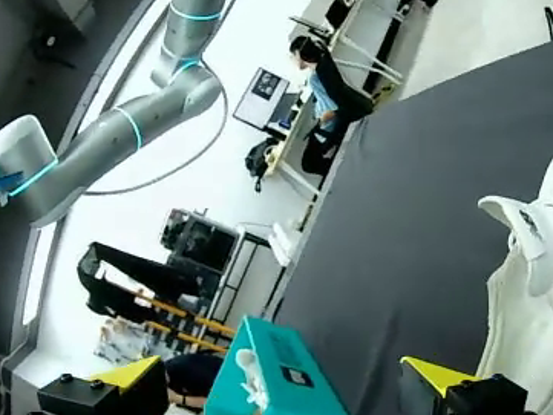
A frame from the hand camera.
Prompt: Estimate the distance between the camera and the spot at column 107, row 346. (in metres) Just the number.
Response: 3.05

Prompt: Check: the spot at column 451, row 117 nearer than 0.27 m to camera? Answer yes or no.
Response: no

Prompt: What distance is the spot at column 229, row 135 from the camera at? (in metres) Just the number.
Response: 3.22

